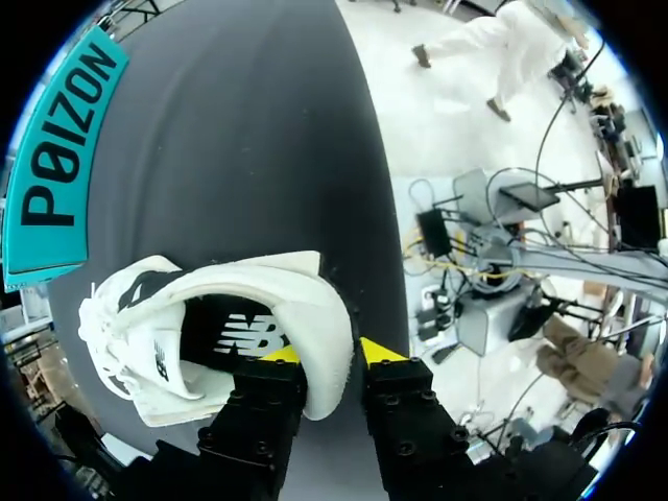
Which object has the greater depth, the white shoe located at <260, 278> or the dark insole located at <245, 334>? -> the dark insole
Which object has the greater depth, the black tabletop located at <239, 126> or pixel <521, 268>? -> pixel <521, 268>
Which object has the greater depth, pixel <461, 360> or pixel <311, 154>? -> pixel <461, 360>
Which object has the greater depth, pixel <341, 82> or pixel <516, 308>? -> pixel <516, 308>
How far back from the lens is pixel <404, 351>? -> roughly 19.1cm
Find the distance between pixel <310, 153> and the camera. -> roughly 17.4cm
